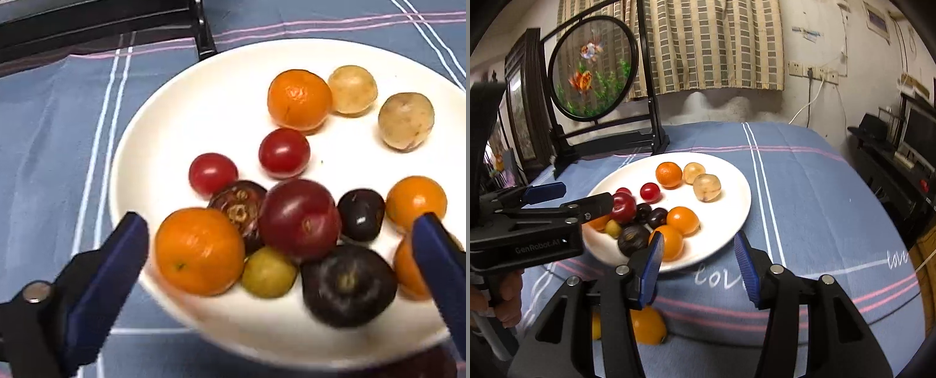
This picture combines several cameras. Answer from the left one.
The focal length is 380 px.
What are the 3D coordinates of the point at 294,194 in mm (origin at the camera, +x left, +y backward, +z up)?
(-27, -163, -3)

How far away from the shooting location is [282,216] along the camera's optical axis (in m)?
0.16

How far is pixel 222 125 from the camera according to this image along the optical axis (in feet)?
0.89

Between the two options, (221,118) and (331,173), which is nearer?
(331,173)

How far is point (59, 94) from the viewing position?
0.32m

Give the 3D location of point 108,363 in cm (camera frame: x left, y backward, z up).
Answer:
(6.8, -18.2, -9.6)

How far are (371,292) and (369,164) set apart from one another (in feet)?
0.35

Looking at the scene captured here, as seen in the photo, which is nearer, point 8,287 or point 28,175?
point 8,287

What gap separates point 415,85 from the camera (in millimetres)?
261

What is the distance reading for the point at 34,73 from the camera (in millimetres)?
347

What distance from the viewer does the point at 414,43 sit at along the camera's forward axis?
1.014 ft

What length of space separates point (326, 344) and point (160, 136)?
0.555ft

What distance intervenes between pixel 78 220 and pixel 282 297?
0.455 feet

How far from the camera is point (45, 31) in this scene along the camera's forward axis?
327 mm

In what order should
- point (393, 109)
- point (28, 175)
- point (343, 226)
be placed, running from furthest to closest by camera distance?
point (28, 175)
point (393, 109)
point (343, 226)

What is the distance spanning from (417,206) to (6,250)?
0.846ft

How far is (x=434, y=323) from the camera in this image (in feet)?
0.50

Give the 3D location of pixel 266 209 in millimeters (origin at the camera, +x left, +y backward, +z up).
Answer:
(-15, -166, -9)

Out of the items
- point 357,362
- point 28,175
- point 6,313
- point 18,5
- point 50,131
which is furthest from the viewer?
point 18,5

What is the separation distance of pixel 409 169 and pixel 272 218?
127 millimetres

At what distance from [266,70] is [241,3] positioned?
147 mm

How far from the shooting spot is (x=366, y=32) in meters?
0.33

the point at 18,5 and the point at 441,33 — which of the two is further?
the point at 18,5
